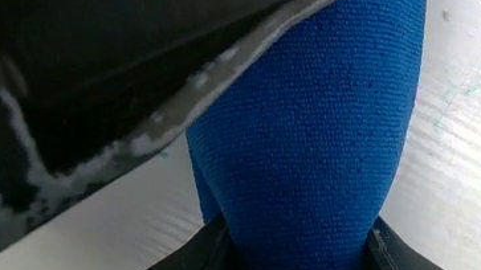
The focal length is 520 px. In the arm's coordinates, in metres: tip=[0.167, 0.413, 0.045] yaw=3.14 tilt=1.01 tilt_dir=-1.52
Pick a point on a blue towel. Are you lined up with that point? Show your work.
Blue towel: pixel (296, 154)
Spot straight below the gripper: (299, 219)
Offset right in the image: about 0.004 m
Offset up in the image: about 0.013 m
Image right, in the arm's axes = (cos(yaw), sin(yaw)) = (cos(3.14), sin(3.14)) = (-1.000, 0.002)
Image up, in the arm's axes = (-sin(yaw), cos(yaw)) = (-0.002, -1.000)
Move = offset right * image right + offset up * image up = 0.004 * (-1.000, 0.002) + 0.013 * (-0.002, -1.000) = (-0.004, -0.013) m
Target = tip + move = (0.167, 0.413) + (-0.004, -0.013) = (0.163, 0.400) m
Distance to move = sqrt((-0.004)^2 + (-0.013)^2) = 0.014 m
Lined up (within 0.02 m)? 0.014 < 0.02, so yes
